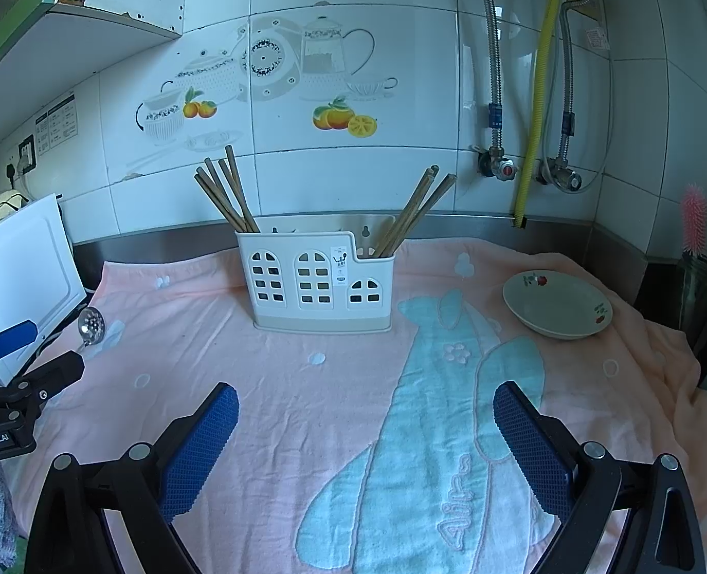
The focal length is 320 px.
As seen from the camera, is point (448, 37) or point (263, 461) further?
point (448, 37)

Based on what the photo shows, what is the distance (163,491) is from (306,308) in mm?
357

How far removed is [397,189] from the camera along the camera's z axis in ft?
1.653

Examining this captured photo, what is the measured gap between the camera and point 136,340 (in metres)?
0.400

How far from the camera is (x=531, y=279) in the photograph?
19.11 inches

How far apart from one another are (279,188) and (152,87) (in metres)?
0.320

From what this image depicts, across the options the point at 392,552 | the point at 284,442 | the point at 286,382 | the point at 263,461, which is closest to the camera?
the point at 392,552

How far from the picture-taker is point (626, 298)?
0.405 metres

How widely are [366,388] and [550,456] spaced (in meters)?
0.286

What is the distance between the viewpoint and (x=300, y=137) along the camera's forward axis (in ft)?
1.508

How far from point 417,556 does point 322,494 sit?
0.097m

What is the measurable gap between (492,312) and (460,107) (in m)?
0.332

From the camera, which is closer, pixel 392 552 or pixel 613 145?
pixel 392 552

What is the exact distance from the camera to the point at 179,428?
0.069 meters

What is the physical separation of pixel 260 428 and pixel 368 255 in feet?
0.756

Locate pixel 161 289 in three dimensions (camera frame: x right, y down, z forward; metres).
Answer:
(-0.360, 0.002, 0.516)

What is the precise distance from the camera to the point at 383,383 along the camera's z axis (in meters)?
0.341

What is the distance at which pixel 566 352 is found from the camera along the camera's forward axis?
35.0cm

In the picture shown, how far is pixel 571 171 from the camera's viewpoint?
15.74 inches

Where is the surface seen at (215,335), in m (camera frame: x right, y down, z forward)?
(-0.198, 0.069, 0.419)

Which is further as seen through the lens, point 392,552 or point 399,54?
point 399,54

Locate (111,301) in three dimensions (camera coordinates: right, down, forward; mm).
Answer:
(-478, 24, 491)

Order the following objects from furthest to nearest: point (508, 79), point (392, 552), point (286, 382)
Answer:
point (508, 79) > point (286, 382) > point (392, 552)
